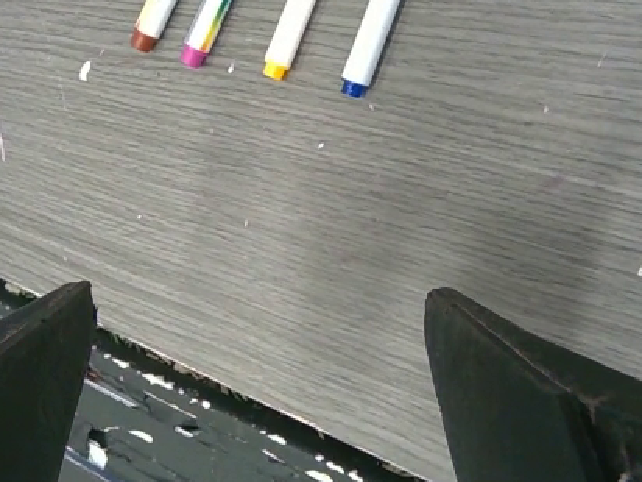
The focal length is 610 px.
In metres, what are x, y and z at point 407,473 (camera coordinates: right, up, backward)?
(0.031, -0.085, -0.230)

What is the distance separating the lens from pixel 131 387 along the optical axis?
0.280 m

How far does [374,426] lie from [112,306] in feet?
0.432

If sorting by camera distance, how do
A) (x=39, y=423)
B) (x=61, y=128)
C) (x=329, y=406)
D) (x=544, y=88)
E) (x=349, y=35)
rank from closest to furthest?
(x=39, y=423), (x=544, y=88), (x=349, y=35), (x=329, y=406), (x=61, y=128)

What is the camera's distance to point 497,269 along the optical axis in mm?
205

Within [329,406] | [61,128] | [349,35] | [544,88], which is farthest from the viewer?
[61,128]

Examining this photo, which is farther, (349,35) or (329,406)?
(329,406)

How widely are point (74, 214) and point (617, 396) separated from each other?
255 mm

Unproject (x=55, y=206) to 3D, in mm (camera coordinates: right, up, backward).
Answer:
(-130, 17, -288)

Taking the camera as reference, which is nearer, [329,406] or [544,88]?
[544,88]

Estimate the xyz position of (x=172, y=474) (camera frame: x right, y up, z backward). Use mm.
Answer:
(-68, -106, -275)

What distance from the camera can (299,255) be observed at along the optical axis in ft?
0.770

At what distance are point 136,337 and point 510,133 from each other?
18.1cm

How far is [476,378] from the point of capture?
0.383ft

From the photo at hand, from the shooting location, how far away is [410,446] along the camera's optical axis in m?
0.225

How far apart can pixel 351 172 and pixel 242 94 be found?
5.5 centimetres

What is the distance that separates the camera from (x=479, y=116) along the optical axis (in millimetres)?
202

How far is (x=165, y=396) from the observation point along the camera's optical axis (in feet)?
0.891

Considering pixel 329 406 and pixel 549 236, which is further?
pixel 329 406

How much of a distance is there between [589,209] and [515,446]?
0.371 feet

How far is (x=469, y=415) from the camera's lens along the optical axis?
0.397 feet

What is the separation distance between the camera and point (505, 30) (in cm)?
19.5

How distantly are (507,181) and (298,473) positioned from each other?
0.139 m
